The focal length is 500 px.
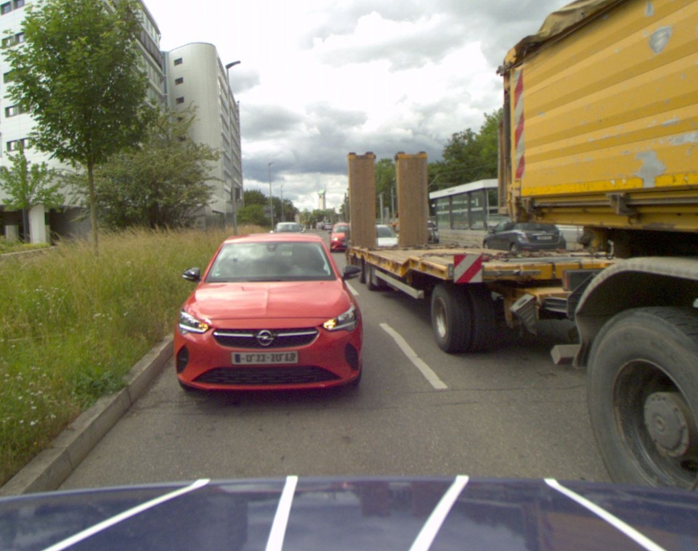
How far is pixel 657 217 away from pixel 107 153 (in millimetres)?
10317

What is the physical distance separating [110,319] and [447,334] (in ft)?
13.7

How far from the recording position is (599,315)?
112 inches

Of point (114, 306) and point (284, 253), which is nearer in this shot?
point (284, 253)

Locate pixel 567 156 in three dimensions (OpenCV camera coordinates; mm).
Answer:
(1206, -680, 2926)

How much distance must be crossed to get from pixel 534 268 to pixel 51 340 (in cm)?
561

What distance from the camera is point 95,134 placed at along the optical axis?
32.0 ft

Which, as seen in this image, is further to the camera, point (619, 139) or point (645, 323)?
point (645, 323)

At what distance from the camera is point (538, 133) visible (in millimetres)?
3190

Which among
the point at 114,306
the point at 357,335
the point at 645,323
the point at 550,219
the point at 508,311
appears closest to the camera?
the point at 645,323

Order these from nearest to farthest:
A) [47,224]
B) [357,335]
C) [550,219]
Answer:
1. [550,219]
2. [357,335]
3. [47,224]

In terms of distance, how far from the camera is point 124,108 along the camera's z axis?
10.2m

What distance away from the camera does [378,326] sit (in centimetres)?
814

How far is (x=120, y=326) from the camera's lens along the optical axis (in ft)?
20.1

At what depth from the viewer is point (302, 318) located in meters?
4.39

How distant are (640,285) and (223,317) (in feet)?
9.91

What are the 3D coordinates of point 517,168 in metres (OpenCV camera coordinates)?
(1.14, -0.75, 3.55)

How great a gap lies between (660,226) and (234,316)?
316cm

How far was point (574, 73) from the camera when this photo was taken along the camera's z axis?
9.17 feet

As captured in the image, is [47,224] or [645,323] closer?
[645,323]

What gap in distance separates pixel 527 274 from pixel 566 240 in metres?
2.79

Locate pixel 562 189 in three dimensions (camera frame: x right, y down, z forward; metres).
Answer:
(1.19, -0.50, 2.99)

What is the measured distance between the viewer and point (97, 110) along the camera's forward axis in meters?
9.66
